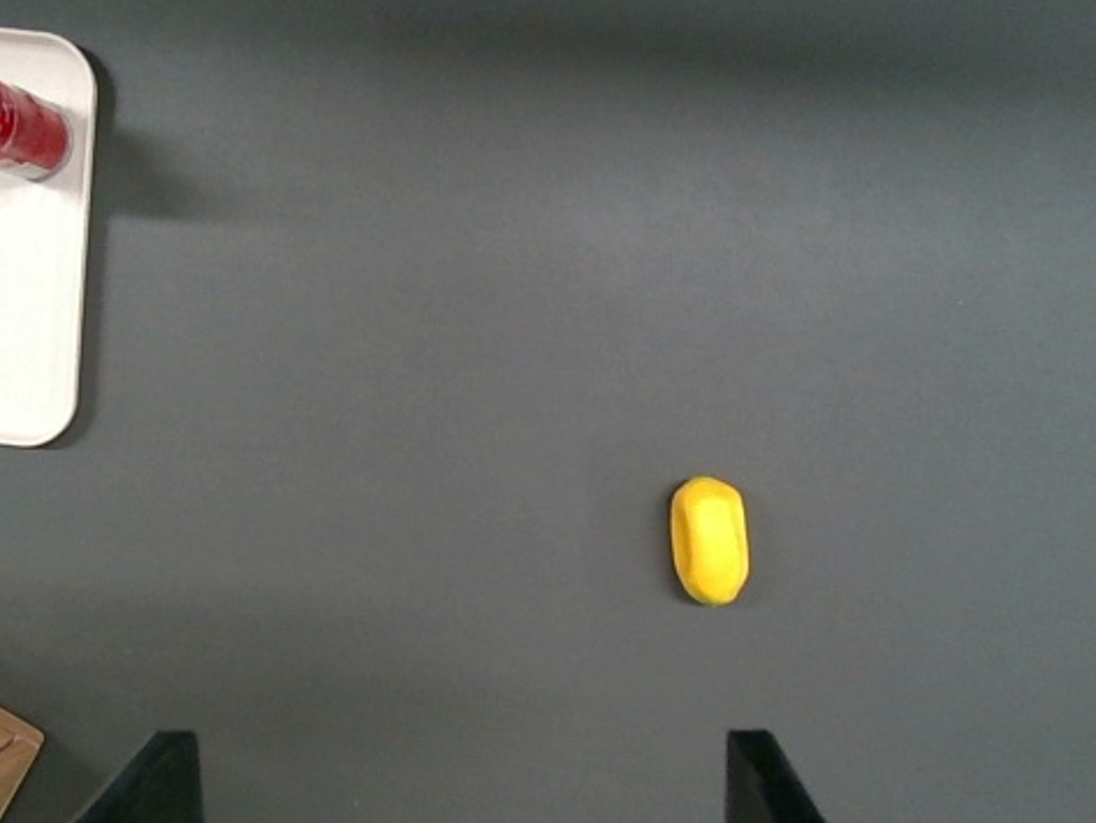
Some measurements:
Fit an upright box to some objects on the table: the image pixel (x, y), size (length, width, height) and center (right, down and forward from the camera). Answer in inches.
1. yellow oval object: [710, 541]; [3.0, 1.7, 1.8]; [4.0, 3.1, 22.8] in

